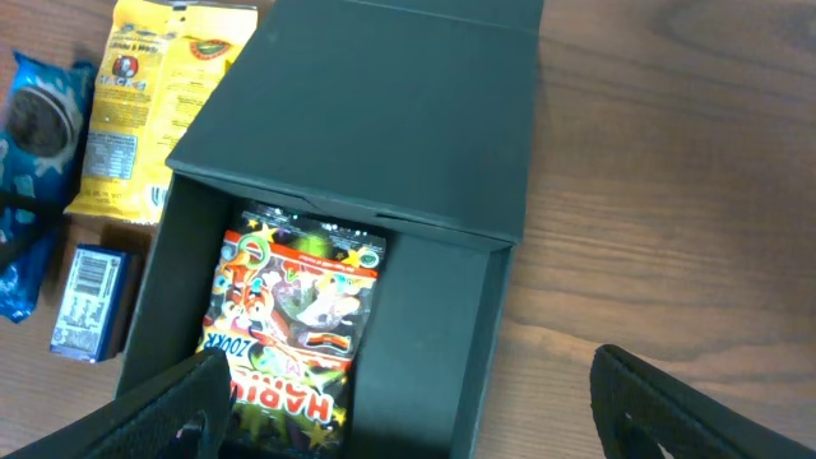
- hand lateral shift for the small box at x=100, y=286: 8 inches to the left
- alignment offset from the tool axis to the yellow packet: 7 inches to the left and 3 inches up
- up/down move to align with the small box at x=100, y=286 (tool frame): 3 inches down
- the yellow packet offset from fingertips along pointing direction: 10 inches
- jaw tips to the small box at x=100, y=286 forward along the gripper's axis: 7 inches
